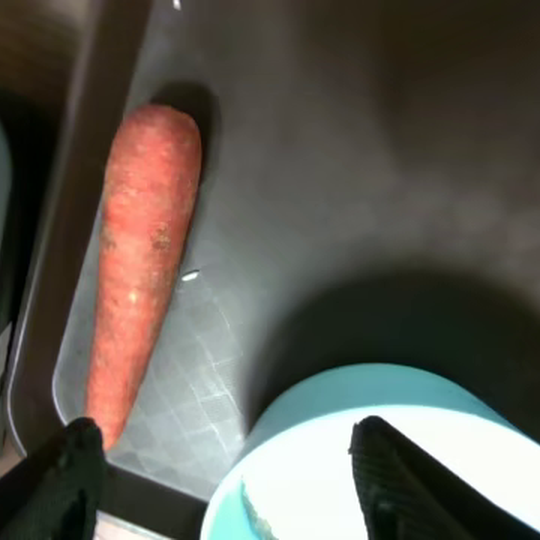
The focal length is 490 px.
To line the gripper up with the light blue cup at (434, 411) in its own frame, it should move 6 cm to the right and 2 cm down.
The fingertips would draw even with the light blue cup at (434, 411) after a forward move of 3 cm.
